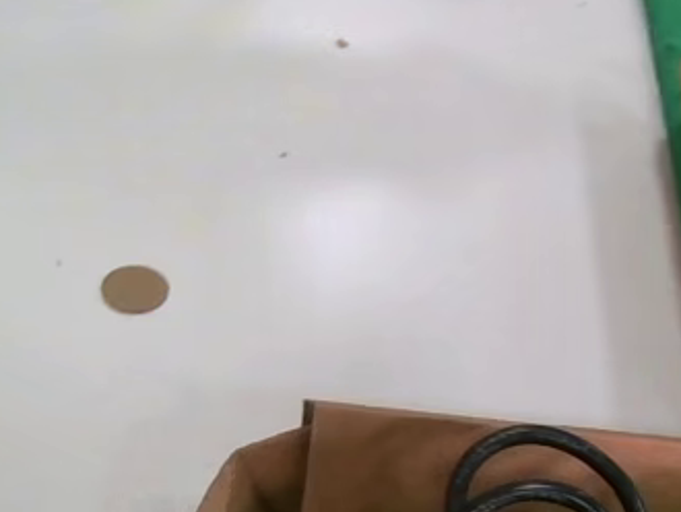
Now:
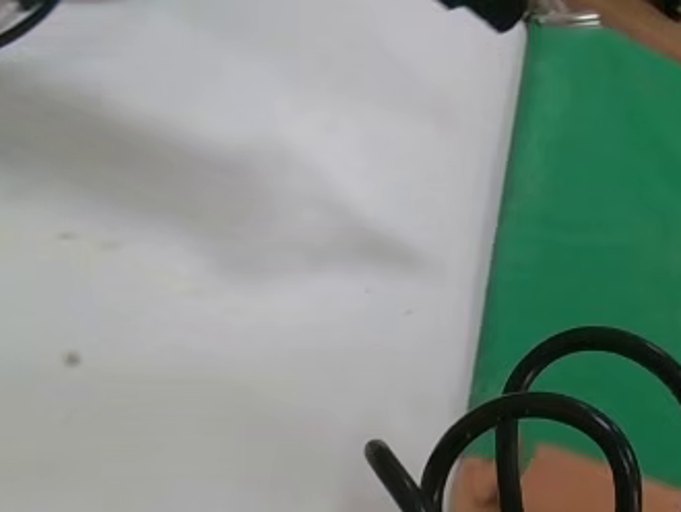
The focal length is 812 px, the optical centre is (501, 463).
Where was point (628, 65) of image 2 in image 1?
out of view
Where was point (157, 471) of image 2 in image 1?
[433, 115]
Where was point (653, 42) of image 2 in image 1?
out of view
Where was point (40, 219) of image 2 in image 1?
out of view
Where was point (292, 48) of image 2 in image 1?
out of view
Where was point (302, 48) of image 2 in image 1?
out of view
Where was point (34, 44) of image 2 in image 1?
out of view
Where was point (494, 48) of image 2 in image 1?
out of view
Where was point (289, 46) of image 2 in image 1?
out of view
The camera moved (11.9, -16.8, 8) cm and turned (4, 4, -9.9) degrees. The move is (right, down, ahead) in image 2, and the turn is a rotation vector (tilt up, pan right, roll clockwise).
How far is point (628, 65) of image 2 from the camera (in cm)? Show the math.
Match in image 1: out of view, so can't triangulate
Estimated depth ≈ 71.1 cm
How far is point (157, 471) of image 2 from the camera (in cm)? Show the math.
Match in image 1: (433, 115)
Lens distortion: small
With the camera's turn undone = (433, 115) rotated by (-4, -4, 9.9) degrees = (433, 167)
Shift in y = 167 - 471 = -304 px
Pixels from centre = 167 - 463 = -296 px
Depth = (focal length × move down - pixels from centre × move ahead) / shift = (812 × (-16.8) - (-296) × 8) / (-304) = (-13641.6 - (-2368)) / (-304) = -11273.6 / (-304) = 37.1 cm
